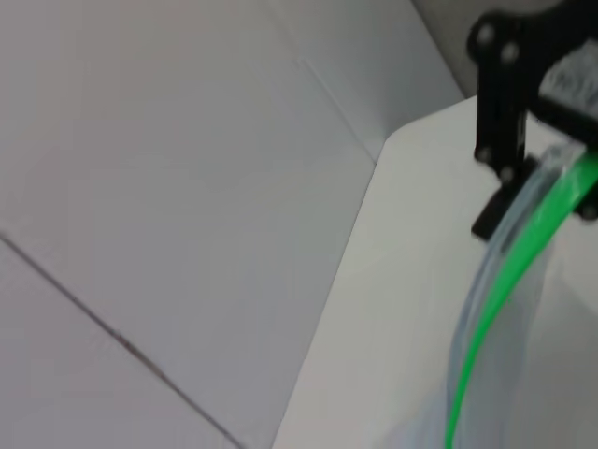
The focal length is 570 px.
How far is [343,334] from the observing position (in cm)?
50.6

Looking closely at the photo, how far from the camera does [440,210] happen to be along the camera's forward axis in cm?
55.3

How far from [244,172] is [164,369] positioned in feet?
0.620

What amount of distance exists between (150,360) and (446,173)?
0.361 m

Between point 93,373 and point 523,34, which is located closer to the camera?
point 523,34

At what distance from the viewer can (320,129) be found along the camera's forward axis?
61.7 cm

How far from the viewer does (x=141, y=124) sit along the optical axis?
43.1 cm

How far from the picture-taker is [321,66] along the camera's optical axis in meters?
0.647

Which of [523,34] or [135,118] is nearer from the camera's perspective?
[523,34]

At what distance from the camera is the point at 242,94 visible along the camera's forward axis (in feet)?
1.738

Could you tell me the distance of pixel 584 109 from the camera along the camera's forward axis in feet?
0.536

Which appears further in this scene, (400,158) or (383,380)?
(400,158)

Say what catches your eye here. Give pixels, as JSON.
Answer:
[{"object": "strip", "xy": [486, 308]}, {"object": "bag", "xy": [493, 346]}]

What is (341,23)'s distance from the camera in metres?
0.704

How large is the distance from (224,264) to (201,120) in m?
0.124

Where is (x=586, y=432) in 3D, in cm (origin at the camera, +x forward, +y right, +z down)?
(31.1, 15.9, 11.2)

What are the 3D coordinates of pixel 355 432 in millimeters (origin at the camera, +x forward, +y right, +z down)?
(417, 46, 150)

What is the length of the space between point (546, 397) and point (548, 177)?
0.214 meters
